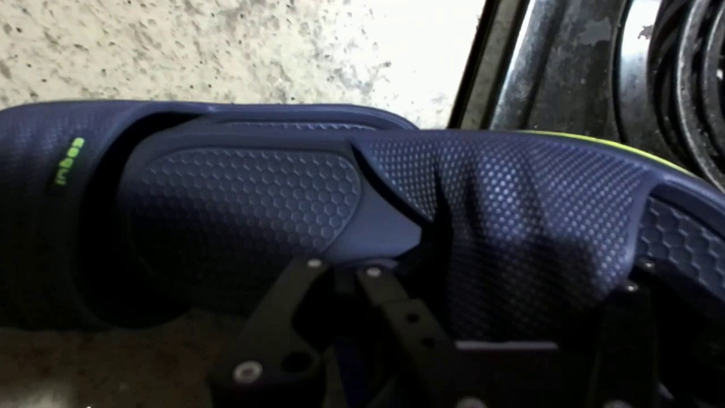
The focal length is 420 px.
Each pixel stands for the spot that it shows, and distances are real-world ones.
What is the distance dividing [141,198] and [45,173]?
0.039 meters

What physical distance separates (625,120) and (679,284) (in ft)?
0.368

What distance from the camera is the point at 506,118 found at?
0.197 metres

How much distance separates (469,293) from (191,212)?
0.371ft

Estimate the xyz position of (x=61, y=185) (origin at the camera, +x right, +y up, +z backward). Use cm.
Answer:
(-12.4, 0.8, -17.0)

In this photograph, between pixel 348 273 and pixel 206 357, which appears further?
pixel 206 357

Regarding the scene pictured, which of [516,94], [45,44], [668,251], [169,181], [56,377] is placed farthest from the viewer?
[56,377]

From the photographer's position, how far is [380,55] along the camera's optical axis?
0.766 ft

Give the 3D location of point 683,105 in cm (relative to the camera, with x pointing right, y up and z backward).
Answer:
(15.1, 4.7, -19.7)

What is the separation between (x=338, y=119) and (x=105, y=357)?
200 millimetres

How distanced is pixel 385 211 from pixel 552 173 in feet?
0.195

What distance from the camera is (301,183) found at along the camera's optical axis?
164 mm

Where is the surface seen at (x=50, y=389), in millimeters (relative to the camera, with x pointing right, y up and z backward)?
(-190, -111, -251)

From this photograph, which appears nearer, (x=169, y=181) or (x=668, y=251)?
(x=668, y=251)

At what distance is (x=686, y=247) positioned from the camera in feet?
0.432

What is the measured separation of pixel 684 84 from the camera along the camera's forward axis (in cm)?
19.5

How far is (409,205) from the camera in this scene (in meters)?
0.154

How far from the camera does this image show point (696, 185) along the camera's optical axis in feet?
0.450

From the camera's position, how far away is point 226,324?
0.251 meters

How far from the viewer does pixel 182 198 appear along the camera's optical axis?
0.559ft

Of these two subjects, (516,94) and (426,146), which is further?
(516,94)

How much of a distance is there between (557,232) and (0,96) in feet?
0.924

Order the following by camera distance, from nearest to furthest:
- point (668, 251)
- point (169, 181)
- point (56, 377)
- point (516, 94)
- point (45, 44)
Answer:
point (668, 251), point (169, 181), point (516, 94), point (45, 44), point (56, 377)
